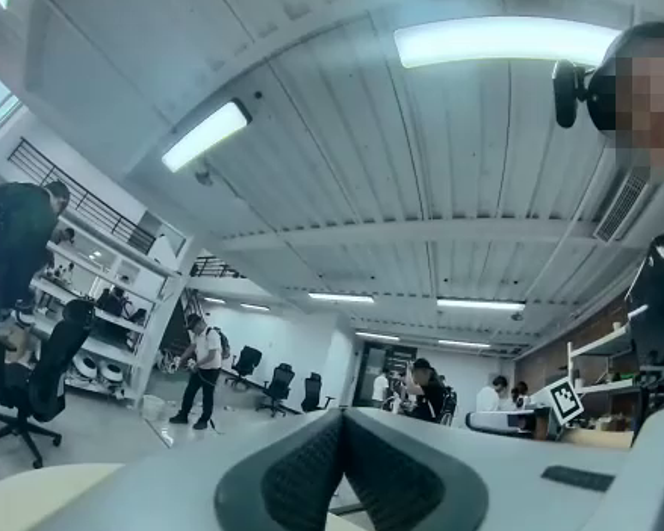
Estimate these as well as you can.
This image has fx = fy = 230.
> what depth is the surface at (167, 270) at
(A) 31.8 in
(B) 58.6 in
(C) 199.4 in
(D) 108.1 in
D
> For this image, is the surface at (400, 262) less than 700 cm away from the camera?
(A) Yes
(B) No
A
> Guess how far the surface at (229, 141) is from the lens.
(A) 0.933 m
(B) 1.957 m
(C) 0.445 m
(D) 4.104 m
B
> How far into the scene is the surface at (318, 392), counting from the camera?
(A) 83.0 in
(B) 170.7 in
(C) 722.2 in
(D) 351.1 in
B
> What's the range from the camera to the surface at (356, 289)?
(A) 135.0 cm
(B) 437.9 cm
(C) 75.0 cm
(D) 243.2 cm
B
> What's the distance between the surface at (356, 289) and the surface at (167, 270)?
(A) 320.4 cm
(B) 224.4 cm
A
